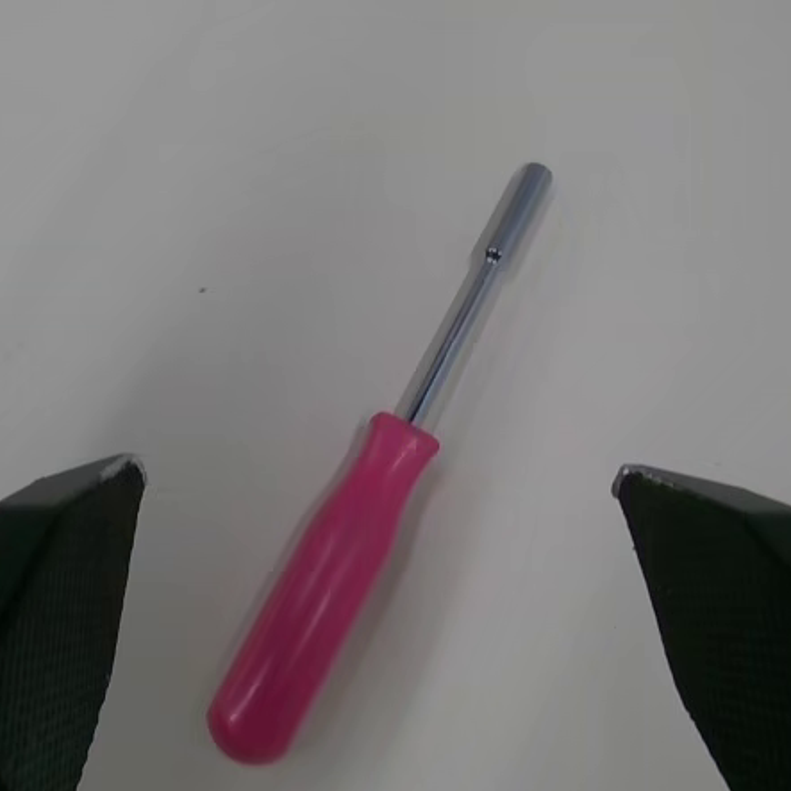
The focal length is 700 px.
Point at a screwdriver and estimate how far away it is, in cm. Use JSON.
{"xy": [281, 668], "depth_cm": 15.4}
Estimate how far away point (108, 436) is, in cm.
17.4
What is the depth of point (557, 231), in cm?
19.5
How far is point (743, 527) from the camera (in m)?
0.073
